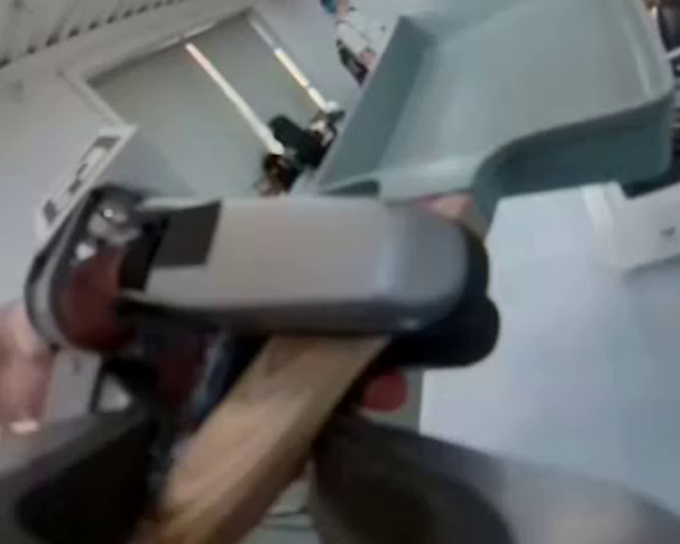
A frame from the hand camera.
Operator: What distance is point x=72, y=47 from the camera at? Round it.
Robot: About 194cm.
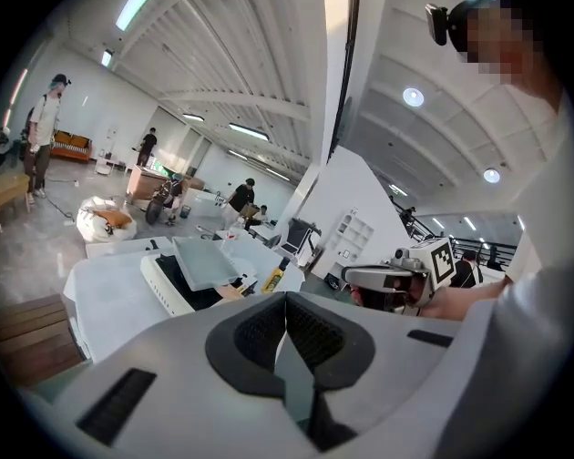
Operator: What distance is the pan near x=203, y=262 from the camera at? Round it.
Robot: About 42cm.
